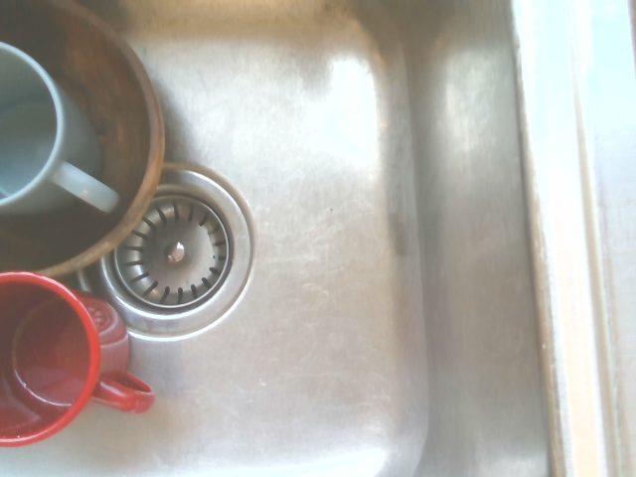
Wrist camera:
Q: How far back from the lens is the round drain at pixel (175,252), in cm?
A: It's roughly 39.8 cm from the lens.
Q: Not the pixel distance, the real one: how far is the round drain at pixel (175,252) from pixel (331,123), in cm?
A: They're about 13.5 cm apart.
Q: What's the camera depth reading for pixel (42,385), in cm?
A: Roughly 36.1 cm.
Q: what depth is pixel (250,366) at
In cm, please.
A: Around 39.2 cm.
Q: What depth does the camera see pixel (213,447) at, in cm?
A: Looks like 38.8 cm.
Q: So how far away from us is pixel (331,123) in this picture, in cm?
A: The depth is 40.6 cm.
